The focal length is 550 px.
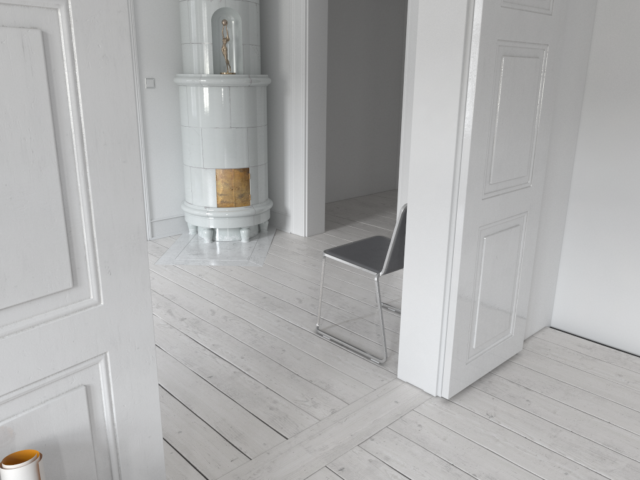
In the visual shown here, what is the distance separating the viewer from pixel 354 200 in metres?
6.18

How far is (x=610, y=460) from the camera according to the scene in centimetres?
206

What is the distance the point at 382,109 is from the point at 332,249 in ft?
12.4

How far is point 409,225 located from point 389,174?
4416mm

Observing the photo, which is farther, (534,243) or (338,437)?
(534,243)

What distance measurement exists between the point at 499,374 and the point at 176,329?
5.58 ft

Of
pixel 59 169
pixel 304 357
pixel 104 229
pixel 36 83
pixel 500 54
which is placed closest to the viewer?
pixel 36 83

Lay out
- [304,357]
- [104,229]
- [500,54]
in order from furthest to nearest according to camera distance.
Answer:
[304,357] → [500,54] → [104,229]

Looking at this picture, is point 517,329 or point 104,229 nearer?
point 104,229

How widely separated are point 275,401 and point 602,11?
2412 mm

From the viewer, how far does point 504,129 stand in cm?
222

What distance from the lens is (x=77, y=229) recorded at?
1118 millimetres

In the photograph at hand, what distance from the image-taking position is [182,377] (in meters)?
2.57

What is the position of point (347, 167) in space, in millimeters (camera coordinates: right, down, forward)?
(302, -787, 6158)

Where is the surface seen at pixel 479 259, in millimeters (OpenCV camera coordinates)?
(670, 91, 2326)

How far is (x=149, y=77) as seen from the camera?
4369 millimetres

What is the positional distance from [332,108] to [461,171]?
153 inches

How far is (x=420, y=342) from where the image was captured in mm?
2447

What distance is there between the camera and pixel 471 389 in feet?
8.24

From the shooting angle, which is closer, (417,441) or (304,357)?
(417,441)

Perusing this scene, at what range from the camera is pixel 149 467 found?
4.52 feet

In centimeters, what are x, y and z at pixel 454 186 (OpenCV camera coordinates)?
(53, -20, 219)

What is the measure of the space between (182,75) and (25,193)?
11.4 feet
